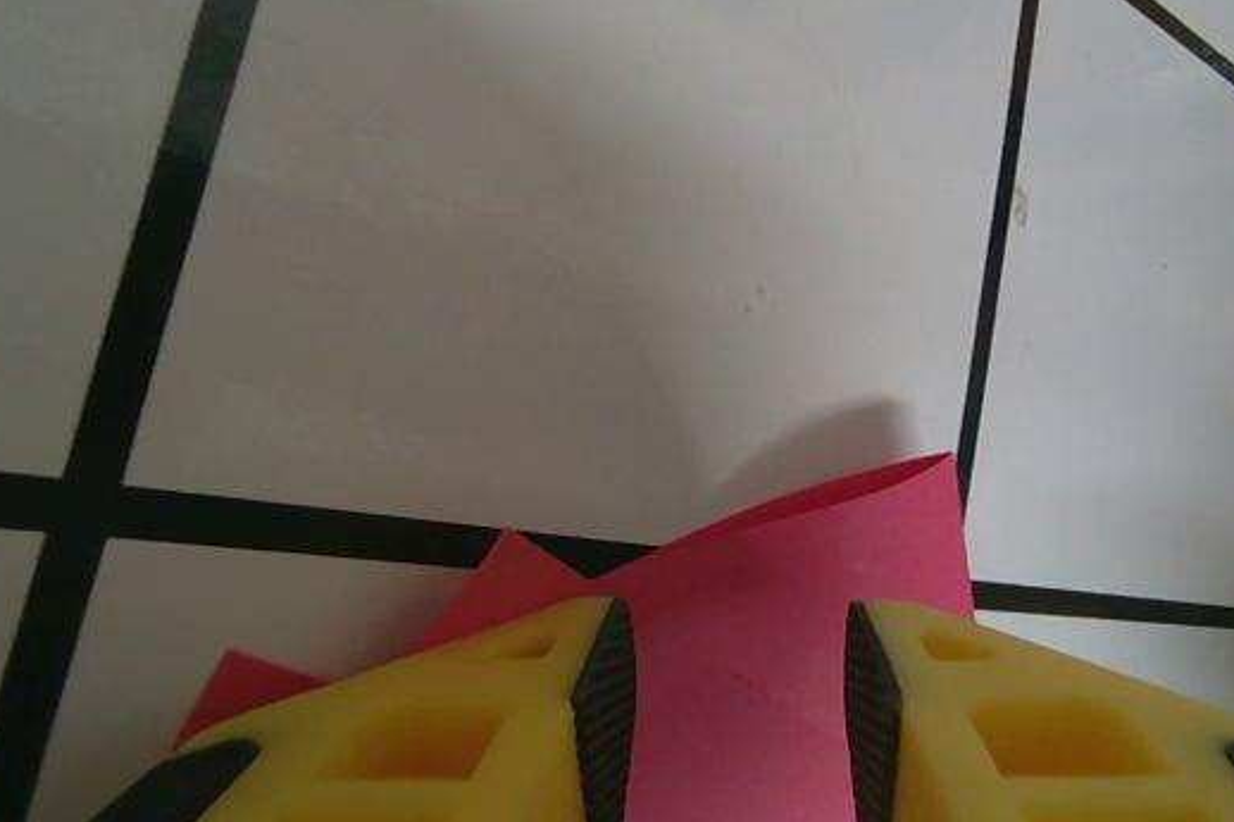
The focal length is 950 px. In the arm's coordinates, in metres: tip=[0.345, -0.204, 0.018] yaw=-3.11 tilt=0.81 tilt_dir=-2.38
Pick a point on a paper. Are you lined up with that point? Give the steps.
Paper: pixel (742, 763)
Spot straight below the gripper: (686, 620)
Offset right in the image ≈ 0.007 m
Offset up in the image ≈ -0.017 m
Image right, in the arm's axes = (cos(yaw), sin(yaw)) = (cos(-3.11), sin(-3.11)) = (-1.000, -0.032)
Image up, in the arm's axes = (-sin(yaw), cos(yaw)) = (0.032, -1.000)
Move = offset right · image right + offset up · image up = 0.007 · (-1.000, -0.032) + (-0.017) · (0.032, -1.000) = (-0.008, 0.017) m
Target = tip + move = (0.345, -0.204) + (-0.008, 0.017) = (0.337, -0.187) m
Length of the move = √((-0.008)² + 0.017²) = 0.019 m
Lined up (within 0.02 m)? 0.019 < 0.02, so yes
